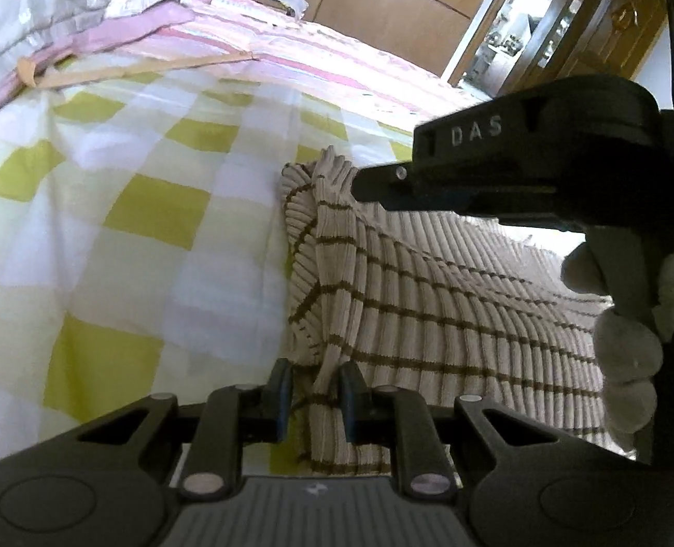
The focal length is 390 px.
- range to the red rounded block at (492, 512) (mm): not visible
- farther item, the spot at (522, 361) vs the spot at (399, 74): spot at (399, 74)
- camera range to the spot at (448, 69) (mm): 2097
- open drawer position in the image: no open drawer in view
